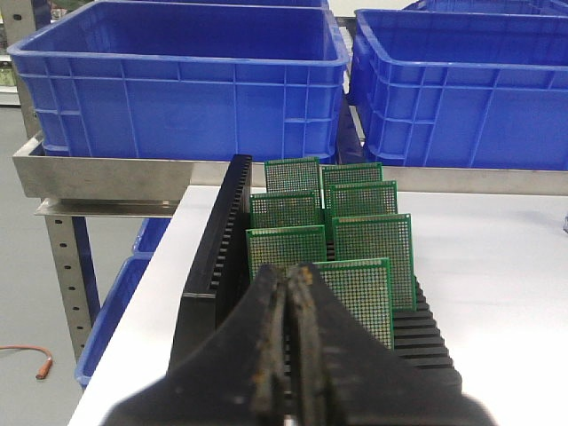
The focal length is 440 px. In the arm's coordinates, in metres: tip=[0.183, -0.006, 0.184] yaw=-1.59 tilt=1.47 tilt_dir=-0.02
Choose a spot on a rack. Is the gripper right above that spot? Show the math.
Rack: pixel (214, 256)
Going straight down, the gripper lands: below the image
Gap right in the image ≈ -0.040 m
Gap up in the image ≈ 0.152 m
Image right, in the arm's axes = (cos(yaw), sin(yaw)) = (cos(-1.59), sin(-1.59)) = (-0.019, -1.000)
Image up, in the arm's axes = (-sin(yaw), cos(yaw)) = (1.000, -0.019)
Move = gap right · image right + gap up · image up = -0.040 · (-0.019, -1.000) + 0.152 · (1.000, -0.019) = (0.153, 0.037) m
Target = tip + move = (0.183, -0.006) + (0.153, 0.037) = (0.336, 0.031) m
Length of the move = √(0.153² + 0.037²) = 0.157 m
Lined up (within 0.02 m)? 0.157 ≥ 0.02, so no
